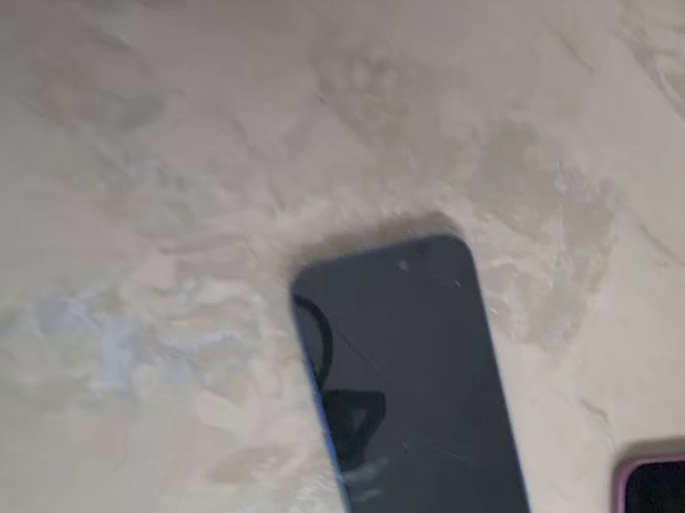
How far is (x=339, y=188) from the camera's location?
236 mm

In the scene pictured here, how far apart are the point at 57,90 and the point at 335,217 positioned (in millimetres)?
90

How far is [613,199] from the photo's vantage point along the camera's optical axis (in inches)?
9.76

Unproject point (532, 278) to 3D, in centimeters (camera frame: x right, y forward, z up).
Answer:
(7.9, 24.0, -0.8)

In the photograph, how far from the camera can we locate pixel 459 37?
9.73 inches

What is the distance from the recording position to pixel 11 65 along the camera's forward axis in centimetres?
22.8

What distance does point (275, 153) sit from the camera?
23.4 cm

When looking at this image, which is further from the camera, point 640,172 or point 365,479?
point 640,172

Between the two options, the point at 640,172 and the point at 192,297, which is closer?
the point at 192,297

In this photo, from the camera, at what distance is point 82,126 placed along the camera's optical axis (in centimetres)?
22.8

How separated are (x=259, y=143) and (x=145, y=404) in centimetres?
9.2

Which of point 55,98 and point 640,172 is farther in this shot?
point 640,172

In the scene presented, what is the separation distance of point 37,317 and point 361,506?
0.389 ft

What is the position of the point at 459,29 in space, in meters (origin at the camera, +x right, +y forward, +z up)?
(0.048, 0.247, 0.083)

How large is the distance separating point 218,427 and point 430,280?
0.292 feet

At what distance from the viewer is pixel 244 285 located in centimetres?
22.8

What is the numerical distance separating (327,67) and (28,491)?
166mm

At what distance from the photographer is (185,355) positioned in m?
0.223

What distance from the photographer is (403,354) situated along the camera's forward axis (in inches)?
8.87

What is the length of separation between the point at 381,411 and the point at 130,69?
135 millimetres

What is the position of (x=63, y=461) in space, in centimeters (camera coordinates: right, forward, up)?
(-8.5, 21.5, -6.4)
